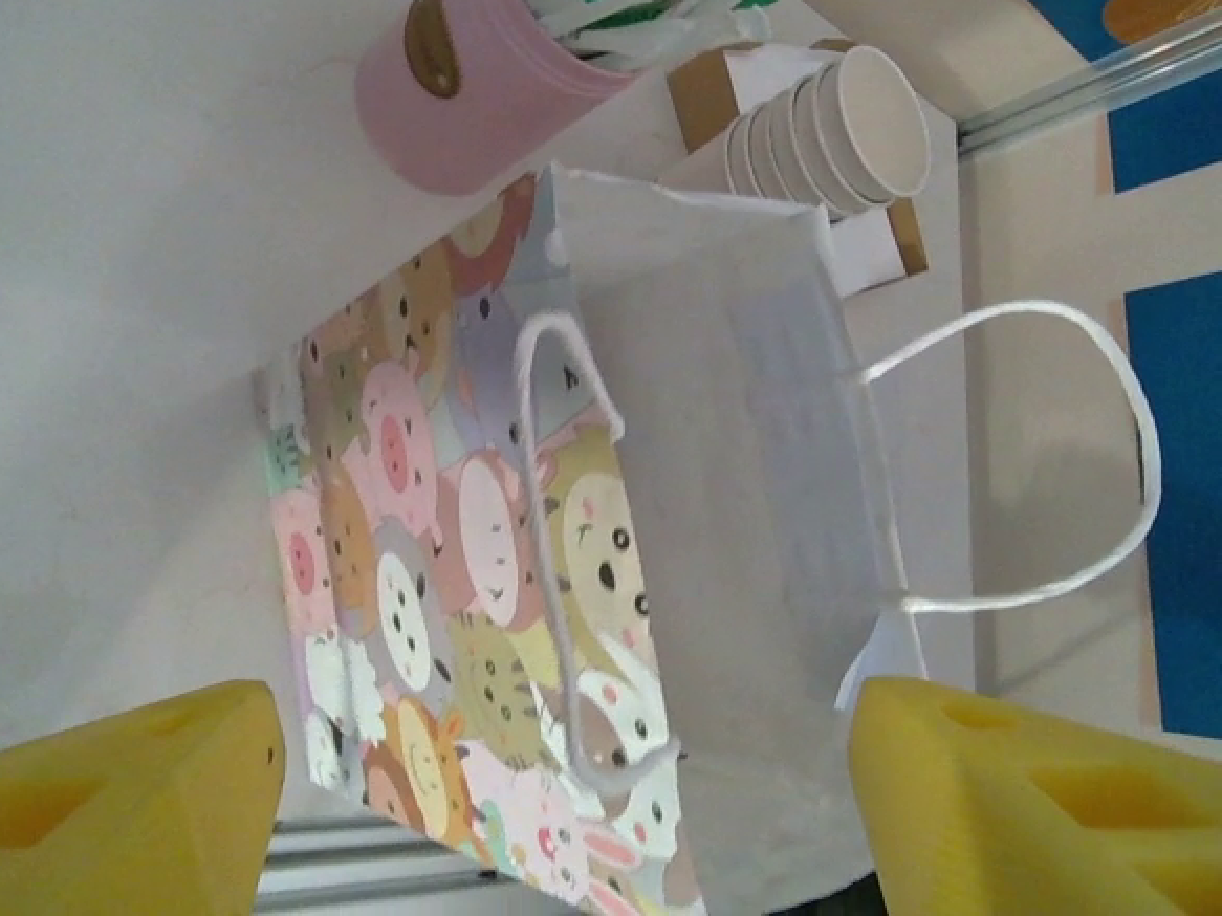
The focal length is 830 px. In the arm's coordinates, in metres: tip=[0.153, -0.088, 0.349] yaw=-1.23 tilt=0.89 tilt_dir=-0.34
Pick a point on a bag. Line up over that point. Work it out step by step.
Bag: at (590, 686)
Spot straight below the gripper: (95, 621)
Error right in the picture: about 0.085 m
Error up in the picture: about -0.012 m
Picture right, in the arm's axes = (cos(yaw), sin(yaw)) = (cos(-1.23), sin(-1.23)) = (0.334, -0.942)
Picture up, in the arm's axes = (-sin(yaw), cos(yaw)) = (0.942, 0.334)
Move = error right * picture right + error up * picture up = 0.085 * (0.334, -0.942) + (-0.012) * (0.942, 0.334) = (0.017, -0.084) m
Target = tip + move = (0.153, -0.088) + (0.017, -0.084) = (0.170, -0.172) m
Distance to move = sqrt(0.017^2 + (-0.084)^2) = 0.086 m
Lined up before moving (within 0.02 m)? 0.086 >= 0.02, so no
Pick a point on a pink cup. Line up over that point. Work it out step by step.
Pink cup: at (464, 86)
Spot straight below the gripper: (95, 621)
Error right in the picture: about 0.127 m
Error up in the picture: about 0.257 m
Picture right, in the arm's axes = (cos(yaw), sin(yaw)) = (cos(-1.23), sin(-1.23)) = (0.334, -0.942)
Picture up, in the arm's axes = (-sin(yaw), cos(yaw)) = (0.942, 0.334)
Move = error right * picture right + error up * picture up = 0.127 * (0.334, -0.942) + 0.257 * (0.942, 0.334) = (0.285, -0.034) m
Target = tip + move = (0.153, -0.088) + (0.285, -0.034) = (0.438, -0.122) m
Distance to move = sqrt(0.285^2 + (-0.034)^2) = 0.287 m
Lined up before moving (within 0.02 m)? 0.287 >= 0.02, so no
